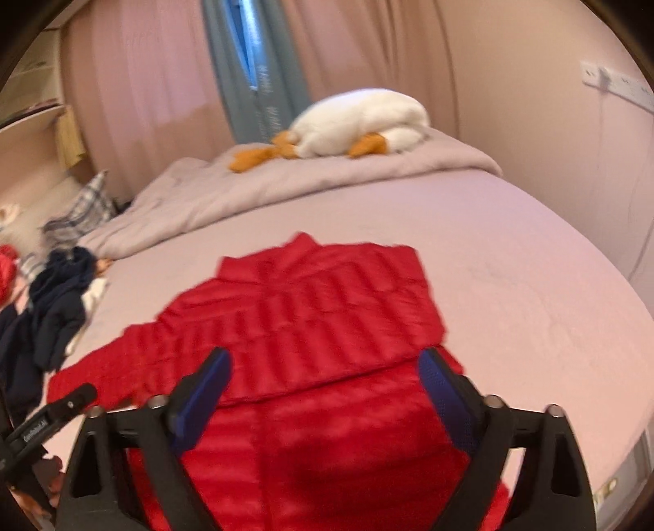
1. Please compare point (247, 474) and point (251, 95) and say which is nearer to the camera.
Between point (247, 474) and point (251, 95), the one that comes first in depth is point (247, 474).
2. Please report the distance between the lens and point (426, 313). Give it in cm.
Along the camera's viewing axis, point (426, 313) is 25.8 cm out.
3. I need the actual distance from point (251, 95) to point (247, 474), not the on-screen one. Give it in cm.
Measured in 3D, the distance from point (251, 95) to point (247, 474) is 147.9 cm.
